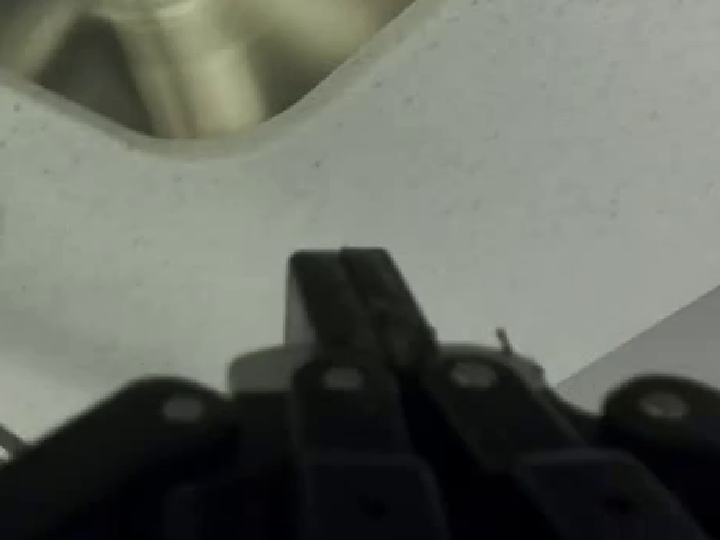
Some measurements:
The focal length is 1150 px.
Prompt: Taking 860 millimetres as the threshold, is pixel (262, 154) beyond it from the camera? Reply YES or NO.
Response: NO

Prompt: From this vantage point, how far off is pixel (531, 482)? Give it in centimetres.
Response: roughly 11 centimetres

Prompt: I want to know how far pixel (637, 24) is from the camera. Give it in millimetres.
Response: roughly 403 millimetres

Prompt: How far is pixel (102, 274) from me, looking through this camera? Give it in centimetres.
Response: roughly 42 centimetres

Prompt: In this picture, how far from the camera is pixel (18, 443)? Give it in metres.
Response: roughly 0.29 metres

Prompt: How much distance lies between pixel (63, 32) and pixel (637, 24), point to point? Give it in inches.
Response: roughly 8 inches

